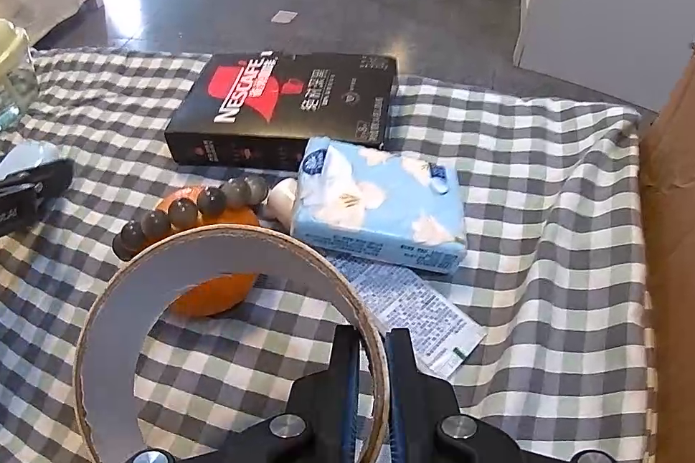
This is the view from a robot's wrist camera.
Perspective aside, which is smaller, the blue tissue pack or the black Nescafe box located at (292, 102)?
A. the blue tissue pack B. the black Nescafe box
A. the blue tissue pack
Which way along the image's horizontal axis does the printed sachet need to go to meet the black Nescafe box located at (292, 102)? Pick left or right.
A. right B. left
B. left
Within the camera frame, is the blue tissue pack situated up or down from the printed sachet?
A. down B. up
B. up
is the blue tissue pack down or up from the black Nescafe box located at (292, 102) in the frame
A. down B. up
A. down
